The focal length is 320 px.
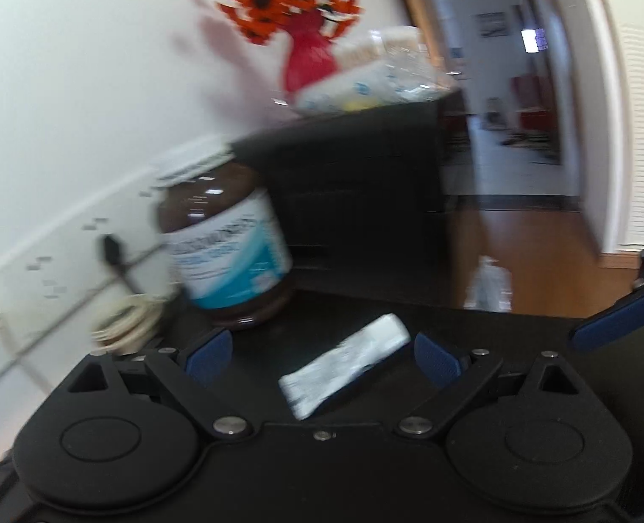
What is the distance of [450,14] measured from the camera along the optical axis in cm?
286.8

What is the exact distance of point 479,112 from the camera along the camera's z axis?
11.445 ft

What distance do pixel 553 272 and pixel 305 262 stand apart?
4.887ft

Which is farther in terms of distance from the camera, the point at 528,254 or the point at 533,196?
the point at 533,196

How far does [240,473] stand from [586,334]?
0.511 feet

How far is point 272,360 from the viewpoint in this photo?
227 millimetres

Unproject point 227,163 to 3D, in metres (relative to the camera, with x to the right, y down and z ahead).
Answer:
(-0.076, -0.079, 0.238)

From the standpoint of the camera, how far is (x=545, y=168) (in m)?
2.345

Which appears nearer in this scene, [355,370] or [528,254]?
[355,370]

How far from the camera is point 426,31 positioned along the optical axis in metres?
0.921

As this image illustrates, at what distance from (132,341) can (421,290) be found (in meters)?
0.284

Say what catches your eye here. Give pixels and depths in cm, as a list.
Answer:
- tube (345, 363): 18.5 cm

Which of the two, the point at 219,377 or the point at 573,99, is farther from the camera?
the point at 573,99

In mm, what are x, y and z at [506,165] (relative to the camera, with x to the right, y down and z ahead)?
(1817, -939, 2650)

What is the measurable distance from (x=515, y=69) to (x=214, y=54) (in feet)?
13.171

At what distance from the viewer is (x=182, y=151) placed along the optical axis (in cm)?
21.8

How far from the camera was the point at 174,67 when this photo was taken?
35.1cm

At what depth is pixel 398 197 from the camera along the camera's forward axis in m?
0.249
